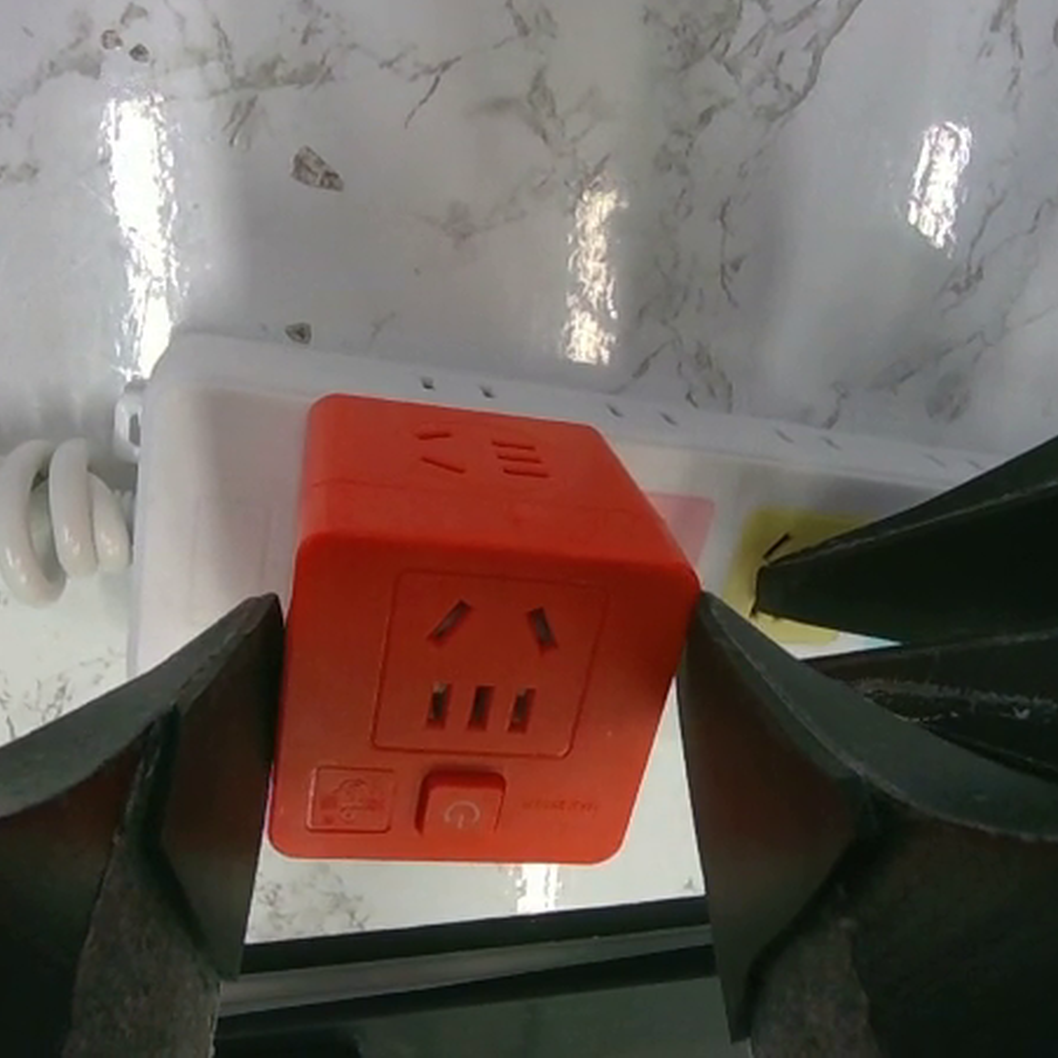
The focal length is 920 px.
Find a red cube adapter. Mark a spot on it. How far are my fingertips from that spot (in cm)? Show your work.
Where the fingertips would meet: pixel (483, 614), depth ≈ 14.9 cm
Red cube adapter: pixel (488, 619), depth ≈ 13.1 cm
Forward = object depth - fingertip depth = 13.1 - 14.9 = -1.8 cm
Right of the fingertips ≈ 0.1 cm
Down from the fingertips ≈ -0.2 cm
Distance = sqrt(forward^2 + right^2 + down^2) = sqrt((-1.8)^2 + 0.1^2 + (-0.2)^2) = 1.8 cm
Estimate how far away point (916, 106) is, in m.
0.203
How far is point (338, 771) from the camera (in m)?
0.137
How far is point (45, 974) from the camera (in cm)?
6.7
